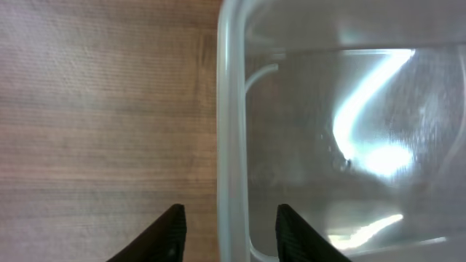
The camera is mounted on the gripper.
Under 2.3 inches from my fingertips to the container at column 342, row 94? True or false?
False.
